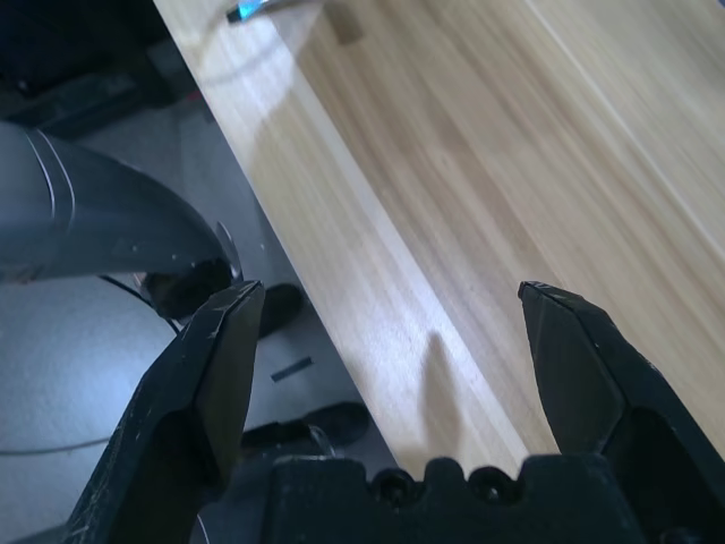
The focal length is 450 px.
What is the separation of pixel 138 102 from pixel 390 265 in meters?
0.863

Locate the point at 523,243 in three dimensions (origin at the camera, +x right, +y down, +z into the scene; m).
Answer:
(0.081, -0.013, 0.217)

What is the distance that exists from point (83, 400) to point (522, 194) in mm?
866

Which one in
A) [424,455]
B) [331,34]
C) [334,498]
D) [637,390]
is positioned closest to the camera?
[334,498]

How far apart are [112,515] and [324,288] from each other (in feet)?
0.509

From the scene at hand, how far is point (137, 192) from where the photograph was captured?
354mm

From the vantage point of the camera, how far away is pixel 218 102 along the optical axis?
0.240 m

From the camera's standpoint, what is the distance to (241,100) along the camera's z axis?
0.240m

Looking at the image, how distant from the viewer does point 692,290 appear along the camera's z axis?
0.688ft

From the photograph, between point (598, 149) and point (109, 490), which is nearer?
point (109, 490)

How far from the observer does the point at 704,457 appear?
66 mm

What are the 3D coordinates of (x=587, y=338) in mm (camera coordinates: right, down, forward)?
(47, 14, 91)

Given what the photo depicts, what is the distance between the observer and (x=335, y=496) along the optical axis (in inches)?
2.25

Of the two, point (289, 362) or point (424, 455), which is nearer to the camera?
point (424, 455)

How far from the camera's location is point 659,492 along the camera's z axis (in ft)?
0.234

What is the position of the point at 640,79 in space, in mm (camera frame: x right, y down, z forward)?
(153, -102, 239)

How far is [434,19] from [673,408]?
0.243m

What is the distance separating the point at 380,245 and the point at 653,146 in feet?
0.496

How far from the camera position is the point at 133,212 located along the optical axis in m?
0.344

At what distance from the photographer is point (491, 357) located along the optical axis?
8.04 inches

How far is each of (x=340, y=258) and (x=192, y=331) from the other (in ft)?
0.411

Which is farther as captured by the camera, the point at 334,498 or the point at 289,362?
the point at 289,362

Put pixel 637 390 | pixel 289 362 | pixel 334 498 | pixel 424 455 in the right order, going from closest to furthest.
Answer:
pixel 334 498
pixel 637 390
pixel 424 455
pixel 289 362
